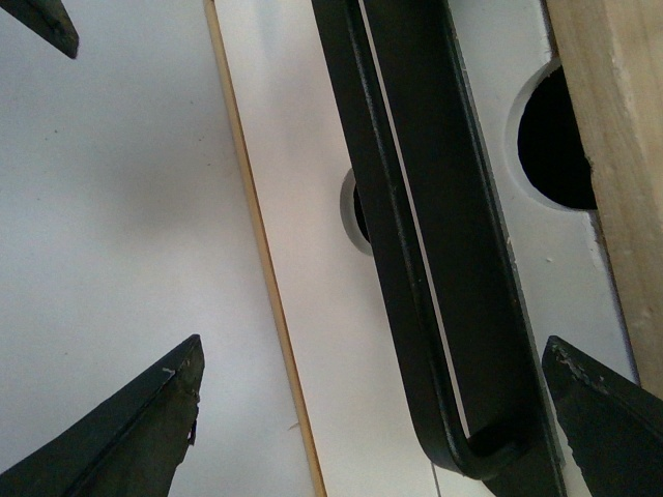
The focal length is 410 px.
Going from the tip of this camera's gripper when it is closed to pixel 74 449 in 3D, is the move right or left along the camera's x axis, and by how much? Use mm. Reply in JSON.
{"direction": "left", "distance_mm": 48}

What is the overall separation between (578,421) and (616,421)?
0.036 ft

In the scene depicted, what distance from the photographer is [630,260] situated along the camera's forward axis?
0.313 ft

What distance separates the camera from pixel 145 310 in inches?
8.80

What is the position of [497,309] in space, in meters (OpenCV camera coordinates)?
(0.048, 0.016, 0.120)

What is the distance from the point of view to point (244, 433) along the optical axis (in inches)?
9.50

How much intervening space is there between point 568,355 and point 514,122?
0.065m

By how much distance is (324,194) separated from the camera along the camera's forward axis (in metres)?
0.192

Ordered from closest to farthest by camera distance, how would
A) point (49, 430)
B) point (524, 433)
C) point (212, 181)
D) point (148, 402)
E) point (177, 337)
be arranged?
1. point (148, 402)
2. point (524, 433)
3. point (49, 430)
4. point (177, 337)
5. point (212, 181)

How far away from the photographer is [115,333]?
0.701 feet

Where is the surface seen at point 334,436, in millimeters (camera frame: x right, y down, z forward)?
(1, 101, 227)

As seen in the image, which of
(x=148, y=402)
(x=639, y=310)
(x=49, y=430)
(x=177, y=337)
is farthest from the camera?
(x=177, y=337)

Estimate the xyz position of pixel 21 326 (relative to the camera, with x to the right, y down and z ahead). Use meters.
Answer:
(-0.147, 0.035, 0.193)

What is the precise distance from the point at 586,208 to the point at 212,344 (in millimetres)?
201

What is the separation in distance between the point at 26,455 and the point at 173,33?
0.244 metres

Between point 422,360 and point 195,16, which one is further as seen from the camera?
point 195,16

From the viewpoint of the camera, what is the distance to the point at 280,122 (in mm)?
215

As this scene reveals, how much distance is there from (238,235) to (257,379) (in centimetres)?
9.0

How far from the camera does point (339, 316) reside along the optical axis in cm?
20.0

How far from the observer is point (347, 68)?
0.114 metres

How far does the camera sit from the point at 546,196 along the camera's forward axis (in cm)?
11.4

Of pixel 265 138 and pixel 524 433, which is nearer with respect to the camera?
pixel 524 433

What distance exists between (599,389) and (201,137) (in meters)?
0.242

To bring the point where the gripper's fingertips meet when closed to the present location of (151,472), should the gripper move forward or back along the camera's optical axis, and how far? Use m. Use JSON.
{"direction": "back", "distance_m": 0.023}

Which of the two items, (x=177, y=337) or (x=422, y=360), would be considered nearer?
(x=422, y=360)

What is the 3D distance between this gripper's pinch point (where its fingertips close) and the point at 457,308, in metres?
0.032

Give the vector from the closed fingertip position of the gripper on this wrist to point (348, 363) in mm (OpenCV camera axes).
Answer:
(0, 32, 101)
